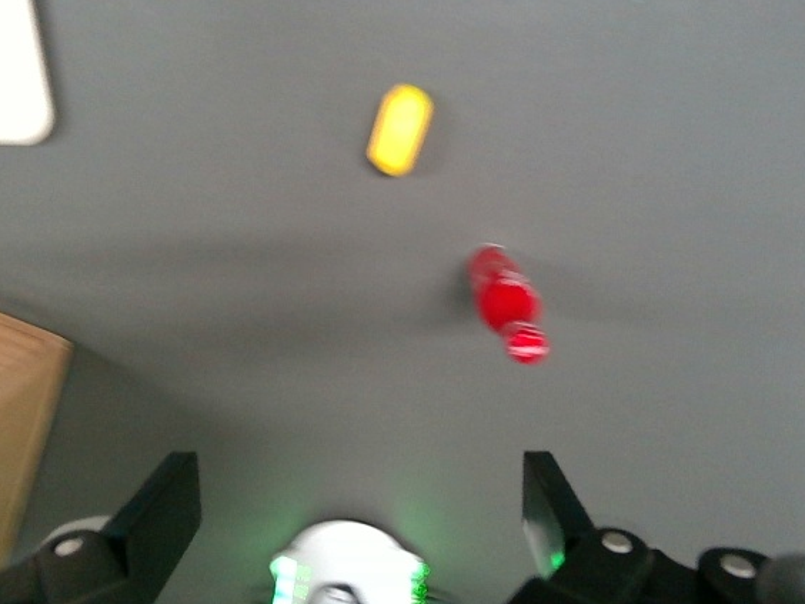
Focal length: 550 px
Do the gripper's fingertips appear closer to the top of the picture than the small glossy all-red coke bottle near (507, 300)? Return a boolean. False
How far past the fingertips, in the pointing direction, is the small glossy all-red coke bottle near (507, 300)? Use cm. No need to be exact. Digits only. 31
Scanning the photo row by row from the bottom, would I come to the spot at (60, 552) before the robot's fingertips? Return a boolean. True
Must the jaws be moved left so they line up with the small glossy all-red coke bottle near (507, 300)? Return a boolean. False
